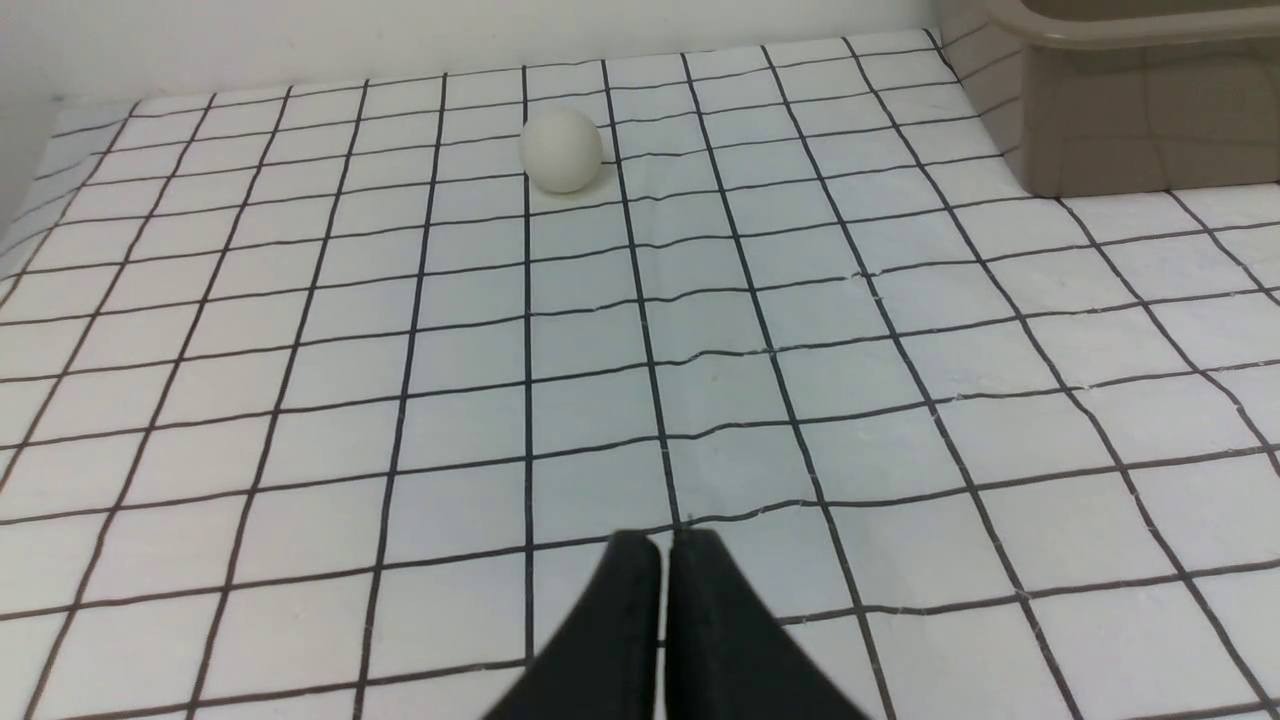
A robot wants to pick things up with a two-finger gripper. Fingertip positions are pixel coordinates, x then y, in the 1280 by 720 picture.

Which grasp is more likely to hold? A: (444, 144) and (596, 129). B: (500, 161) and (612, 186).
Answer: B

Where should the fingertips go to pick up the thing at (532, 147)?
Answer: [[492, 169], [633, 162]]

